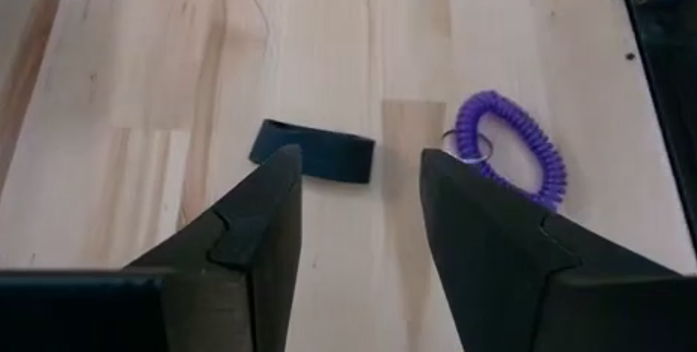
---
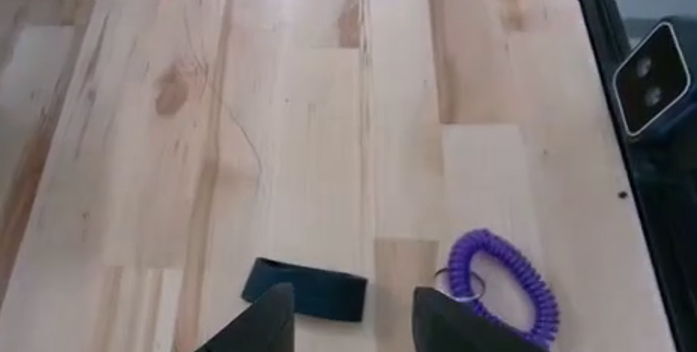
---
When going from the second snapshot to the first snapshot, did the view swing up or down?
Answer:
Down
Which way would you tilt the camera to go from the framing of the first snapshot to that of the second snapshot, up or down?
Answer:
Up
